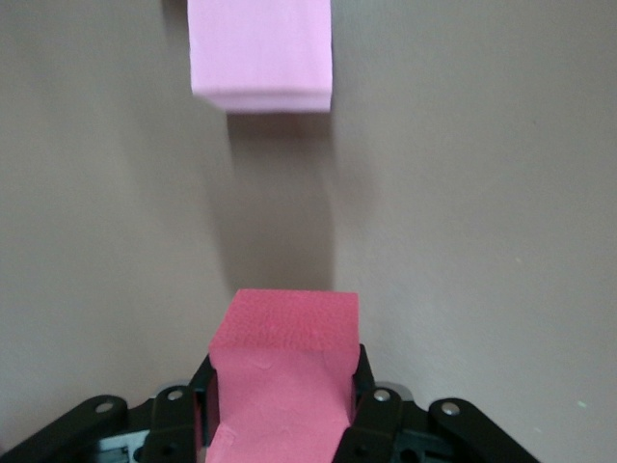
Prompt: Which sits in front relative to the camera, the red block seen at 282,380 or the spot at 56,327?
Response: red block seen at 282,380

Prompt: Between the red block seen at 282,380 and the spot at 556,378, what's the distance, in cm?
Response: 21.1

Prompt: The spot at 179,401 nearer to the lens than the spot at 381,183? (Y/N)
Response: Y

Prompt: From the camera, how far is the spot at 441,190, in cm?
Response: 22.7

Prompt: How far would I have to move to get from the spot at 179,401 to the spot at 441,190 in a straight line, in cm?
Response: 18.2

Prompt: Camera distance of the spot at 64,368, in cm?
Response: 26.0

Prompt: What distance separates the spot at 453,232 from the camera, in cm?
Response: 23.1

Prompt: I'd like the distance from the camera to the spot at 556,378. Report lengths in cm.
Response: 24.6

